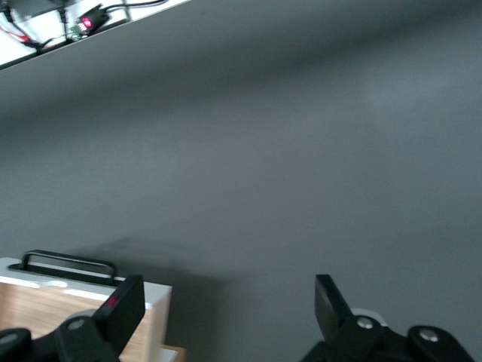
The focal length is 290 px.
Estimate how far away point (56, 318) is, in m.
0.503
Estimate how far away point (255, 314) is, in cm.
58.1
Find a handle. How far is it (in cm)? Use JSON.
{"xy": [109, 269], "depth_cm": 47.1}
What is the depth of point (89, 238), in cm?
61.1
